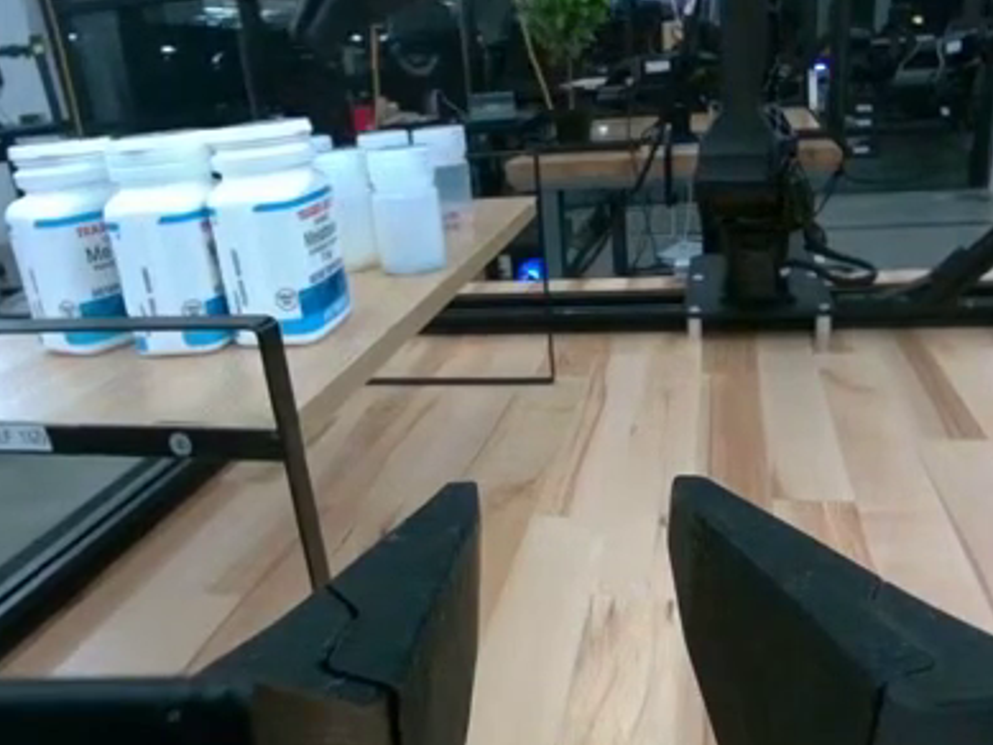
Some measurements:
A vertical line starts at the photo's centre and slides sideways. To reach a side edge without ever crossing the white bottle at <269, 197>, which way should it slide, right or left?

right

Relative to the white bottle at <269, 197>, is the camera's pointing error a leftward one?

no

